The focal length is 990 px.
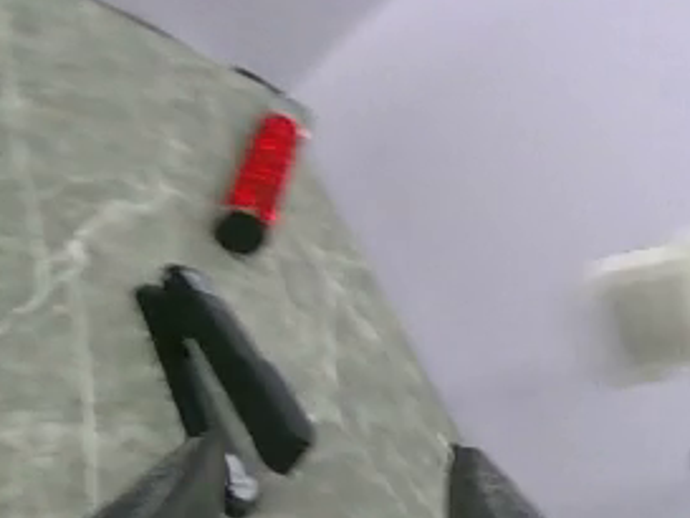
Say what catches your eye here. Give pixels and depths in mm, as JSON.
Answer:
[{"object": "black stapler", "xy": [246, 367], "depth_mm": 537}, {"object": "red cylinder", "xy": [261, 180], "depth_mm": 753}]

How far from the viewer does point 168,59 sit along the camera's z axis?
0.844 m

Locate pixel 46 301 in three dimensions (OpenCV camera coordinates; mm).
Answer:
(-157, 23, 525)

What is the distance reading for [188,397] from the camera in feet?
1.814

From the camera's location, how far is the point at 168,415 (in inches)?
21.30

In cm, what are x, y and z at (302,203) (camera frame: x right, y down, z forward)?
(-3.7, -4.7, 87.7)

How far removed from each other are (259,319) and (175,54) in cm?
29.2

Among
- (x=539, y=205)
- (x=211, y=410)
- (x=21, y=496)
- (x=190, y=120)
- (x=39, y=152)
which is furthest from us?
(x=539, y=205)

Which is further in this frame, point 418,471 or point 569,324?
point 569,324

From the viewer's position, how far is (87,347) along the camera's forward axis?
0.527m

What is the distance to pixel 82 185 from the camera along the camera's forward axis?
623mm

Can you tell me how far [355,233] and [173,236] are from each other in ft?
1.061

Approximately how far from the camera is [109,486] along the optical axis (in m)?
0.472

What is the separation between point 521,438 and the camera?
841mm

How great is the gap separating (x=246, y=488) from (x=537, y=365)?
0.376 meters

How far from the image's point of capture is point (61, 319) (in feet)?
1.720

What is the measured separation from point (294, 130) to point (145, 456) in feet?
1.343

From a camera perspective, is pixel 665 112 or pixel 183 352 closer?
pixel 183 352
